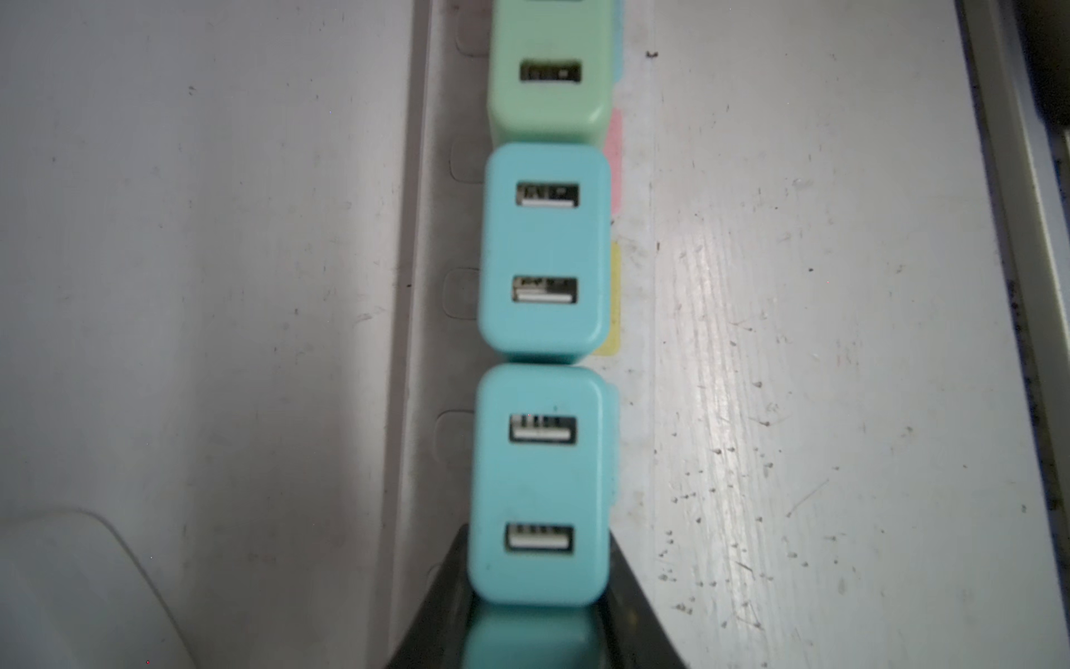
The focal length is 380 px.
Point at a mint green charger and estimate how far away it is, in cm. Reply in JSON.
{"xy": [551, 38], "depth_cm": 7.5}
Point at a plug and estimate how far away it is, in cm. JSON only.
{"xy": [544, 272], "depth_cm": 6.8}
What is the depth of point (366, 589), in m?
0.14
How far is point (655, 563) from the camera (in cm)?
13.6
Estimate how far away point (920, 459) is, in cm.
14.0
